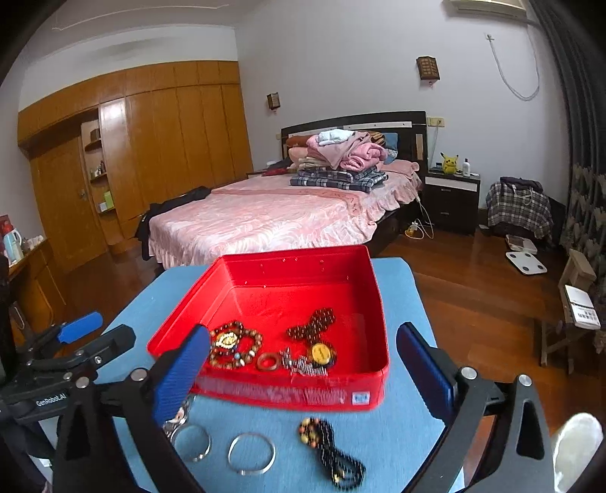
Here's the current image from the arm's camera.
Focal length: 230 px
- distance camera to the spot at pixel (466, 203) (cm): 144.5
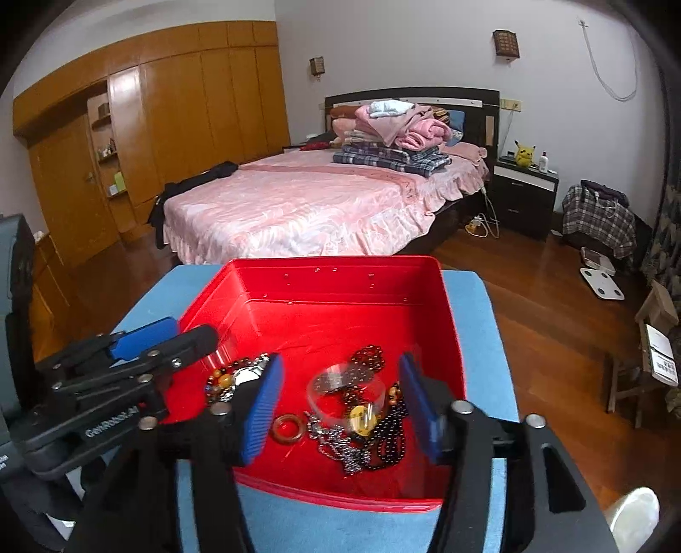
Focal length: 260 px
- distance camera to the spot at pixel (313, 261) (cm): 28.6
